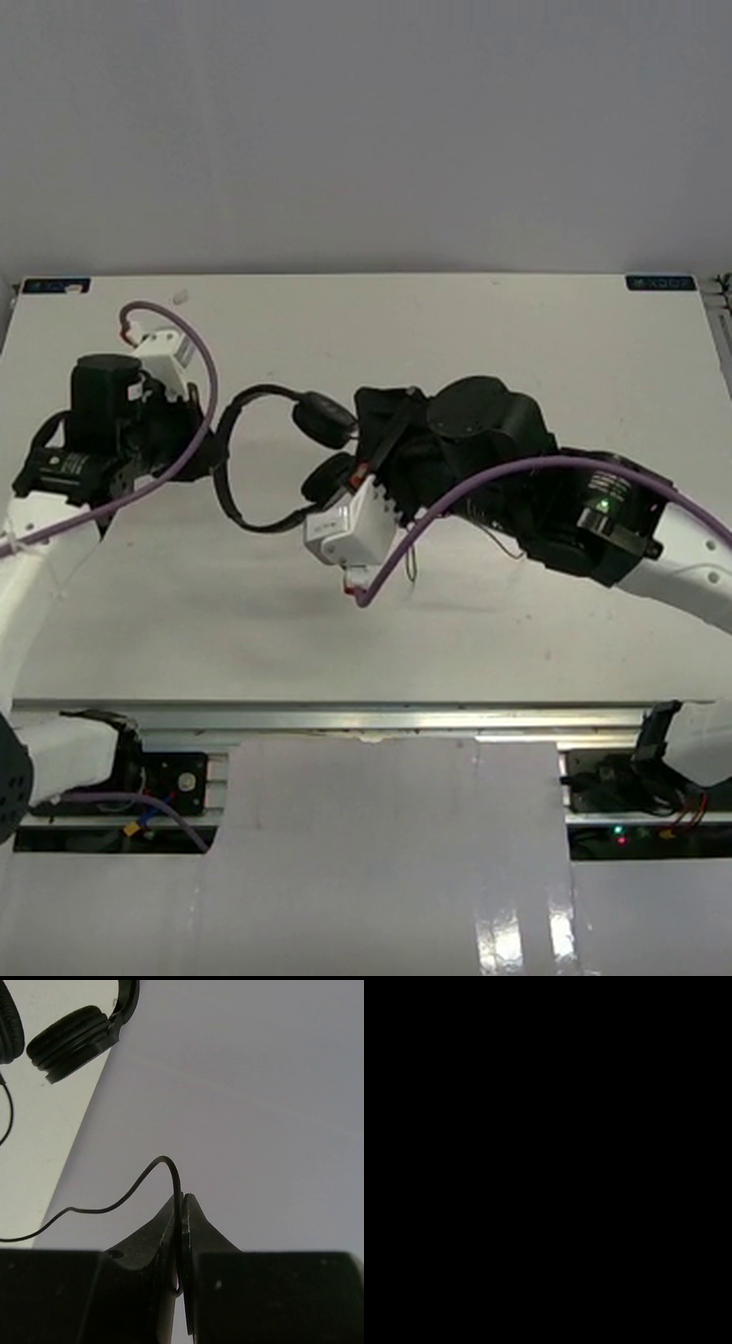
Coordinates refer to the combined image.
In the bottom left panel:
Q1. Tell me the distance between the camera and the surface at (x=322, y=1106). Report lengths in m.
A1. 0.655m

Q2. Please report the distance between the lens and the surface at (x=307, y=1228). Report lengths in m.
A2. 0.639m

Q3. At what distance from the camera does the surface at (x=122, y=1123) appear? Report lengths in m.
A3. 0.731m

